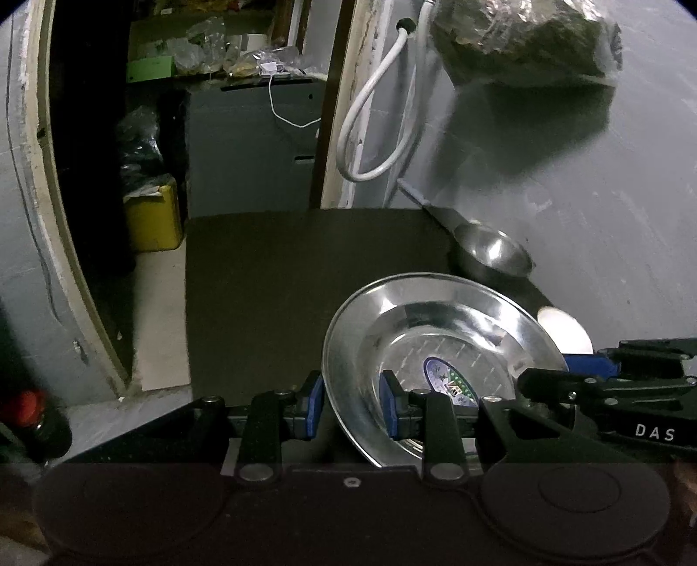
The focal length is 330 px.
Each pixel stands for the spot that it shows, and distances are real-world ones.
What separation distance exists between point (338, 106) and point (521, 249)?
52.8cm

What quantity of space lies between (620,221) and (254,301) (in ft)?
1.535

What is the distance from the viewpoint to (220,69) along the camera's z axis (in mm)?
1280

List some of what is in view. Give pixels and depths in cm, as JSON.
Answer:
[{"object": "white hose", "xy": [343, 138], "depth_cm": 55.8}, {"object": "black table", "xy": [304, 283], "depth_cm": 36.8}, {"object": "yellow container", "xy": [153, 217], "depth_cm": 134.0}, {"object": "steel plate", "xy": [436, 330], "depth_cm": 20.8}]

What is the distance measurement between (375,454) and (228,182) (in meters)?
1.074

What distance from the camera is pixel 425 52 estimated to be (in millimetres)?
543

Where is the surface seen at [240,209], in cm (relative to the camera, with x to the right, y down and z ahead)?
(-39.8, -32.8, 108.2)

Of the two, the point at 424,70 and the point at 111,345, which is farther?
the point at 111,345

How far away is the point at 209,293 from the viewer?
0.329 metres

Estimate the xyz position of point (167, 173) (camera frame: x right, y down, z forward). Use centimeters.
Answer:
(-88.9, -61.5, 130.0)

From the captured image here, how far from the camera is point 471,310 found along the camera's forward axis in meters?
0.206

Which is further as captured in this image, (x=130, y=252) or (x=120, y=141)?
(x=130, y=252)

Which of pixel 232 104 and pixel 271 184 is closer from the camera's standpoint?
pixel 232 104

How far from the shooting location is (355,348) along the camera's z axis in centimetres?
18.5

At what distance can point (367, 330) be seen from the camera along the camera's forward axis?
197 millimetres

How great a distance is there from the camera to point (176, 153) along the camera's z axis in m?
1.295

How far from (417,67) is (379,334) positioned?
0.657m

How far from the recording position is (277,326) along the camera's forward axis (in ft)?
1.026
